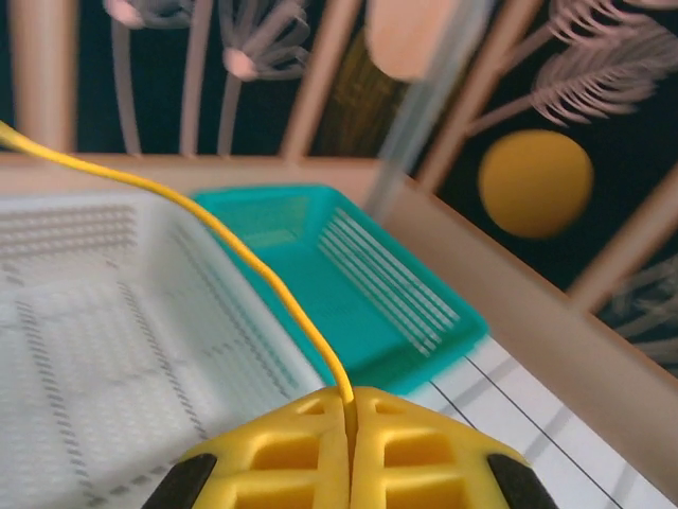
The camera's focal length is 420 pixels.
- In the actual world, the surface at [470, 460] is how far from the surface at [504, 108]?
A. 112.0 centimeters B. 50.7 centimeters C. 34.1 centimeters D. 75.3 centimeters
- D.
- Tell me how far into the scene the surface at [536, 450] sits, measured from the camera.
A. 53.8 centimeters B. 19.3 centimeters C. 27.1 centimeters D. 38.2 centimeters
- A.
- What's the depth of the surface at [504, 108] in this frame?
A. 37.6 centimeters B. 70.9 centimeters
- B.
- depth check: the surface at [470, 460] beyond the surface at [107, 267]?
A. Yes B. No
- B.
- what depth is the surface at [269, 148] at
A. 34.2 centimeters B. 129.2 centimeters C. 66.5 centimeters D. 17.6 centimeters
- C.
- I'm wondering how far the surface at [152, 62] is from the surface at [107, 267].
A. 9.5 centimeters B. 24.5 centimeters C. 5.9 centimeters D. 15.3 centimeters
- B.
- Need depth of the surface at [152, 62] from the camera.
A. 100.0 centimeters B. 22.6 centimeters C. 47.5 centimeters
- C.
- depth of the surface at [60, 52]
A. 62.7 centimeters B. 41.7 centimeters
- B.
